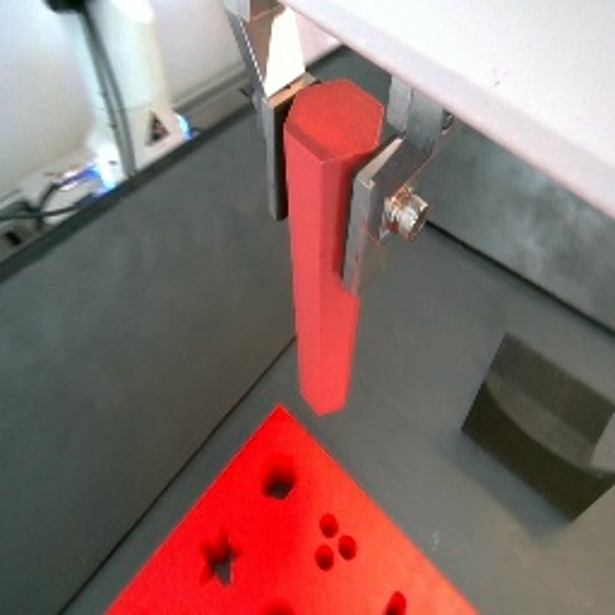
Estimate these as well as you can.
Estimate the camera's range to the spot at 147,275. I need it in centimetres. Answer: around 39.1 centimetres
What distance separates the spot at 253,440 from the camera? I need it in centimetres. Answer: around 36.8 centimetres
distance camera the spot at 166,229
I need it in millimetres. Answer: around 404 millimetres
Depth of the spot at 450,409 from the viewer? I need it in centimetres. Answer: around 43.9 centimetres
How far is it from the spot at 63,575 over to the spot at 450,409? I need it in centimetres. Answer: around 41.4 centimetres
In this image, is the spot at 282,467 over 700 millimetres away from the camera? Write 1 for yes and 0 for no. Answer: 0
